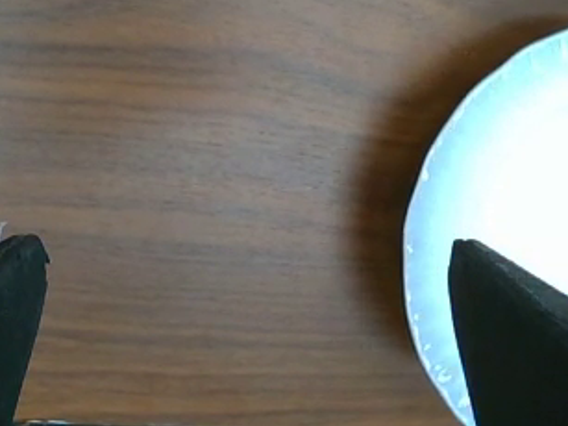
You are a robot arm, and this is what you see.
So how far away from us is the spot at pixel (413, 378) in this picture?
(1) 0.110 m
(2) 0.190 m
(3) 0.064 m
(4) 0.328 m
4
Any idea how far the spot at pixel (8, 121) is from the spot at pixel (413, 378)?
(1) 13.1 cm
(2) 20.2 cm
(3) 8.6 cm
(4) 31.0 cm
2
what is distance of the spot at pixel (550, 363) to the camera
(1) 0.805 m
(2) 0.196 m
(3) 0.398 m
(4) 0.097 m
4
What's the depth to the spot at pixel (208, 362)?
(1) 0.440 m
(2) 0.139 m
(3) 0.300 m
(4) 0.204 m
3
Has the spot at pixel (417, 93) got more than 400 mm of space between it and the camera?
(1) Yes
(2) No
2
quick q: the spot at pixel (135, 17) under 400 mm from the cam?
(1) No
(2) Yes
2
